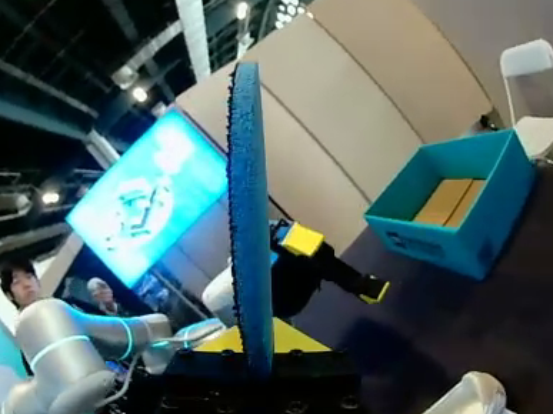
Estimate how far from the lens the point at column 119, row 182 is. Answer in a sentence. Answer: It's roughly 1.72 meters from the lens.
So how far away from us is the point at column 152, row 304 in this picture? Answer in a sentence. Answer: The camera is 2.14 meters from the point at column 152, row 304.
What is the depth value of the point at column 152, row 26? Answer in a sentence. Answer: Its depth is about 4.17 meters.
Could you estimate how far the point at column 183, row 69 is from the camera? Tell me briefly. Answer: 5.56 meters, roughly.
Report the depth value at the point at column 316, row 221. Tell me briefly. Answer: Depth: 2.20 meters.
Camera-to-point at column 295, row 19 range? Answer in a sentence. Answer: That's 2.24 meters.
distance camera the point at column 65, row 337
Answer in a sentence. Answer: I'd estimate 0.35 meters.
